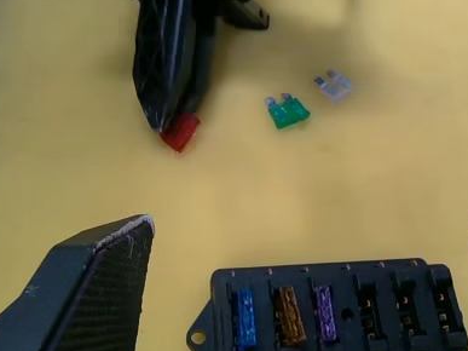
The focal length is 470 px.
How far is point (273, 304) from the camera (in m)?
0.169
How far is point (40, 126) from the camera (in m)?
0.211
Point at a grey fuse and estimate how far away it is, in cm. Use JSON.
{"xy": [335, 85], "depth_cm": 25.7}
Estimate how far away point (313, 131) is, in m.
0.241
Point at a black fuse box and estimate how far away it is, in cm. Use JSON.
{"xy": [347, 343], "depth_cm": 16.6}
